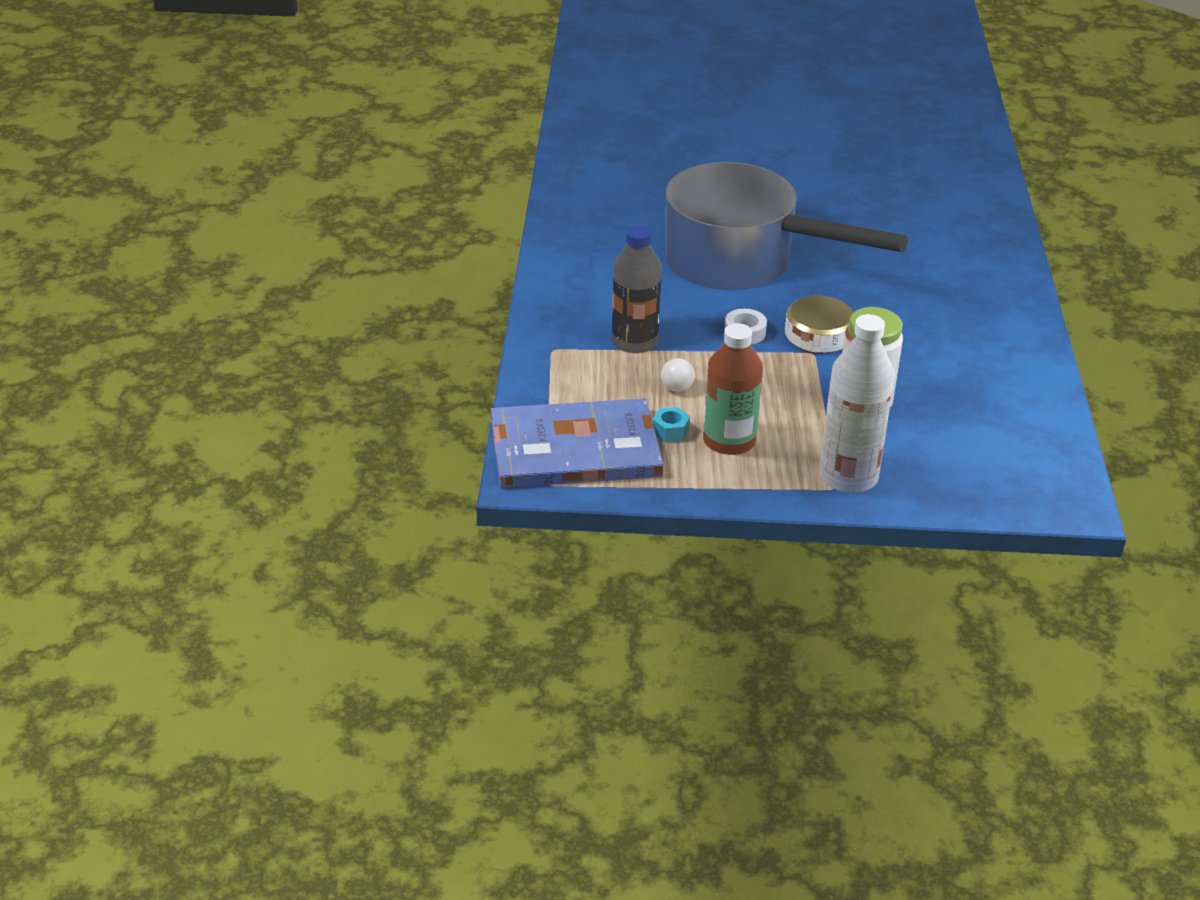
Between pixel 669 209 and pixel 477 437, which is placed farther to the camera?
pixel 477 437

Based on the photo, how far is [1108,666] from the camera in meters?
2.72

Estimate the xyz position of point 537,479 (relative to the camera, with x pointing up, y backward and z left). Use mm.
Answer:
(-33, -1904, 69)

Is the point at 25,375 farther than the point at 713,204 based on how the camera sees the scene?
Yes

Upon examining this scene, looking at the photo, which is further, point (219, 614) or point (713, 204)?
point (219, 614)

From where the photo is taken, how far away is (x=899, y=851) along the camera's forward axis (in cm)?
243.0

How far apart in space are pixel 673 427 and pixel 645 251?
0.23 meters

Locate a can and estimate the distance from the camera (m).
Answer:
(817, 324), 2.107 m

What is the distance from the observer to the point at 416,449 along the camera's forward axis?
3122 mm

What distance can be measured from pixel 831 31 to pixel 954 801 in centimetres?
126.0

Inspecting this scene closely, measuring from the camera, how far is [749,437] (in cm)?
195.2

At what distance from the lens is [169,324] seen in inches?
134.58

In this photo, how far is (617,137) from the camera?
2544mm

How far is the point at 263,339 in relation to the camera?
11.102ft

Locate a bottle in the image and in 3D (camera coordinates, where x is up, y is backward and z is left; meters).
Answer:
(636, 293), at (0.188, -2.057, -0.044)

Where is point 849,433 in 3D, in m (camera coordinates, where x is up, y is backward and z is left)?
(0.018, -1.861, -0.271)

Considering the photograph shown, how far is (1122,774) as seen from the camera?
2.55 metres

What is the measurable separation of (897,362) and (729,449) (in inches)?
8.80

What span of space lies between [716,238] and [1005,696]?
94.8cm
